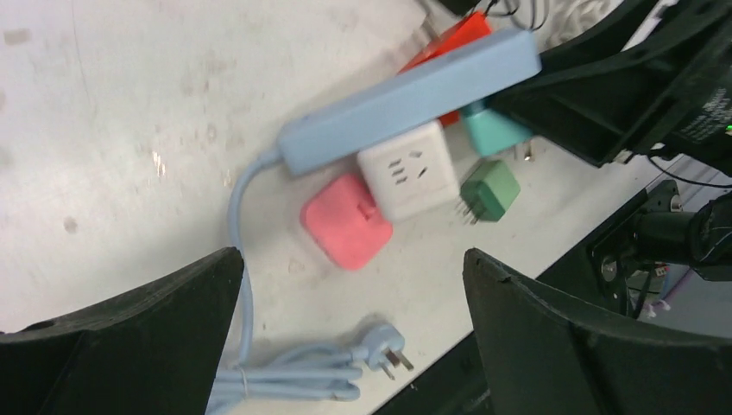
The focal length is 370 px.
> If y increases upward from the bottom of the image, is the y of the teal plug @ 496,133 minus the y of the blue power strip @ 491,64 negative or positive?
negative
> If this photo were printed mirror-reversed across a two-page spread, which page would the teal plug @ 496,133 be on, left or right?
left
